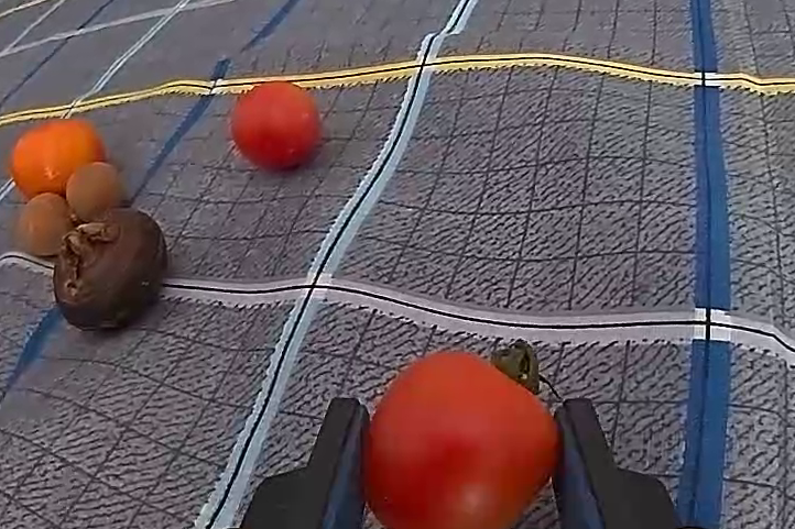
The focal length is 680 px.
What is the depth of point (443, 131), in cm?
22.8
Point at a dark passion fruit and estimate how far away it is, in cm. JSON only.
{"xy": [111, 260], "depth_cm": 18.6}
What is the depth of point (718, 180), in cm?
18.6
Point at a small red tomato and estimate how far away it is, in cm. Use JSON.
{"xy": [460, 449], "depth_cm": 10.1}
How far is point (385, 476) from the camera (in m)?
0.104
